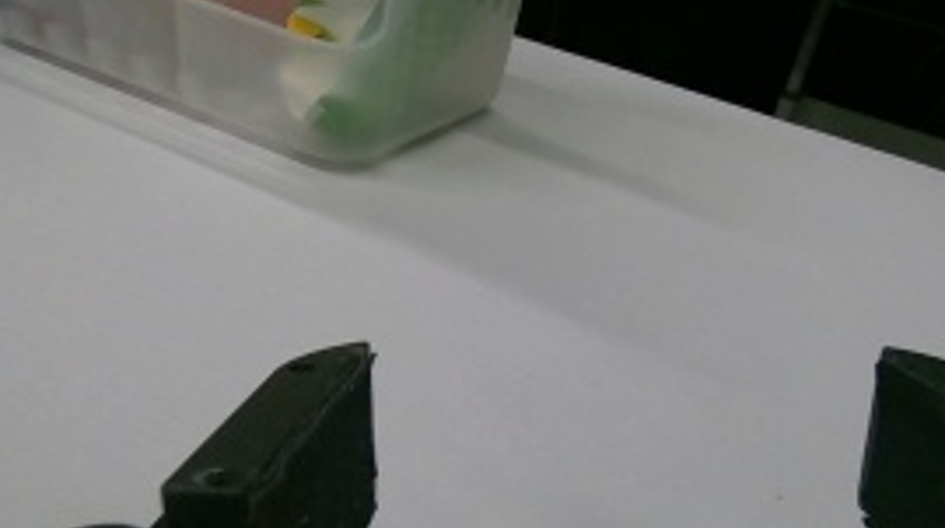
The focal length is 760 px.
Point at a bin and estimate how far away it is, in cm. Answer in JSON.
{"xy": [243, 36], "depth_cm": 27.9}
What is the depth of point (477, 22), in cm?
32.6
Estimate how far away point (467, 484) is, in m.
0.179
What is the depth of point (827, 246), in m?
0.316
